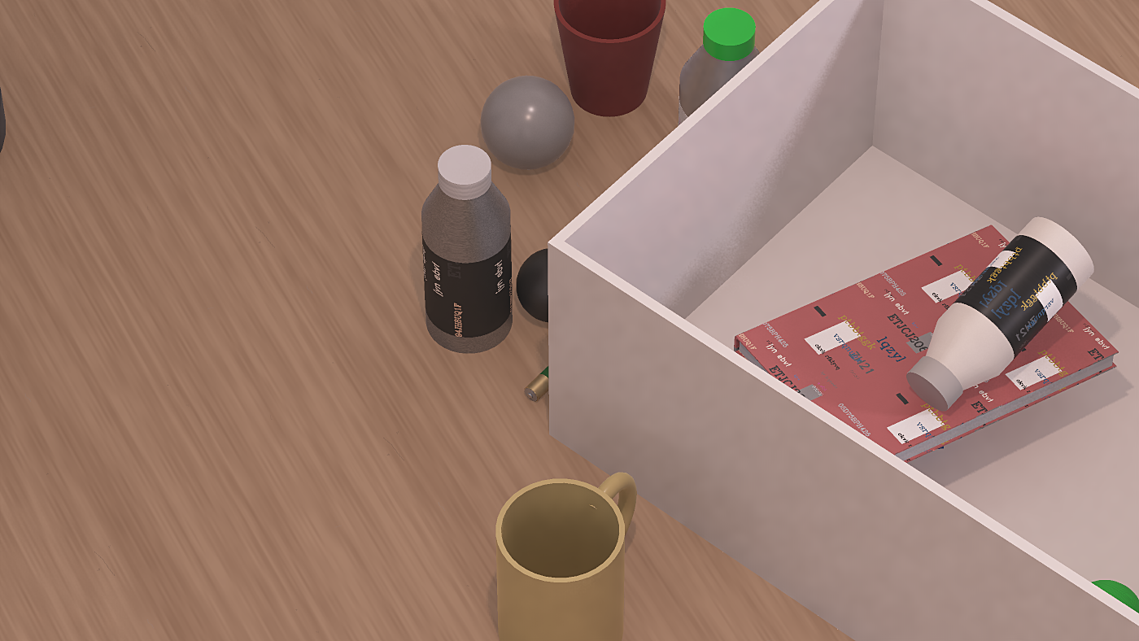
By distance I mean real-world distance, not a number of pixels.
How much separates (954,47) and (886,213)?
0.129 meters

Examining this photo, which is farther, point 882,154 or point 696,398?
point 882,154

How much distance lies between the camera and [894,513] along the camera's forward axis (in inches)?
86.94

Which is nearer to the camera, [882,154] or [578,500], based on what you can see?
[578,500]

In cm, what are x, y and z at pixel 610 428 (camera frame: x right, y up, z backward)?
(2.3, -6.1, -235.7)

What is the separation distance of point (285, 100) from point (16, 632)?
1.375 feet

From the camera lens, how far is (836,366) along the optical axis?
7.728 ft

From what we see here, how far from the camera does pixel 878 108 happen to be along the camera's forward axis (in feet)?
8.263

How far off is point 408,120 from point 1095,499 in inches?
19.37

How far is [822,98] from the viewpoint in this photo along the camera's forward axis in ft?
8.040

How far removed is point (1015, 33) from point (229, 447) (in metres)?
0.507

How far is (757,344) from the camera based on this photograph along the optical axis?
2367 mm

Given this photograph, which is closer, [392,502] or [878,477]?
[878,477]

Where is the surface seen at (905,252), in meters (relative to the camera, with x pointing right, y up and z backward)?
(0.200, 0.040, -2.492)

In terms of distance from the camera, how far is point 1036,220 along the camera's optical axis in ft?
7.698

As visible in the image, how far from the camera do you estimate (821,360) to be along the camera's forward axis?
7.738 feet

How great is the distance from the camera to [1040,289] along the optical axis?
2324 mm
